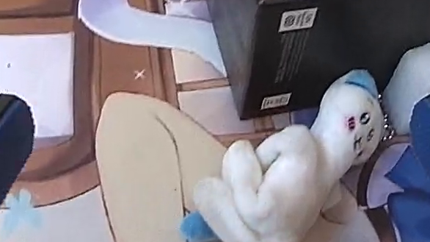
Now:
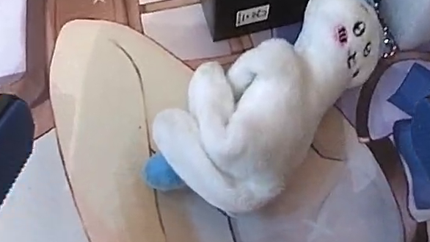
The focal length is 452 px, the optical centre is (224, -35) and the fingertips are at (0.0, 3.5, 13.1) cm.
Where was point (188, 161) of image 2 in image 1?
[222, 220]
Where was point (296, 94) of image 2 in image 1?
[312, 170]
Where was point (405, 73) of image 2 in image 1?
[400, 153]
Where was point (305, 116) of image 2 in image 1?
[318, 188]
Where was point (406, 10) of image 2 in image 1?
[405, 102]
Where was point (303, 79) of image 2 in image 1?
[318, 158]
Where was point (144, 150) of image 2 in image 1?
[178, 209]
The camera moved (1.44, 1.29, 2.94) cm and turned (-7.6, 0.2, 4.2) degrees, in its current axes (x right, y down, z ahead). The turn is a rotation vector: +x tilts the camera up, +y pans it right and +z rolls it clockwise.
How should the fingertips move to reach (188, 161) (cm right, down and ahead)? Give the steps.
Same point in image 1: (222, 220)
Lens distortion: too large to triangulate
Depth ≈ 11.2 cm
Right of the camera ≈ -1.0 cm
Down from the camera ≈ 5.2 cm
From the fingertips = (right, down, depth) - fingertips = (-1.0, 5.2, 11.2) - (0.0, 3.5, 13.1) = (-1.0, 1.7, -1.9) cm
Between the fingers? maybe
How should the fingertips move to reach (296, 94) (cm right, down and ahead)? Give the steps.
Same point in image 1: (312, 170)
Lens distortion: too large to triangulate
Depth ≈ 12.3 cm
Right of the camera = (x - centre x) * depth / focal length = (296 - 224) * 12.3 / 452 = 2.0 cm
Down from the camera = (y - centre y) * depth / focal length = (94 - (-35)) * 12.3 / 452 = 3.5 cm
From the fingertips = (right, down, depth) - fingertips = (2.0, 3.5, 12.3) - (0.0, 3.5, 13.1) = (2.0, 0.0, -0.8) cm
Between the fingers? maybe
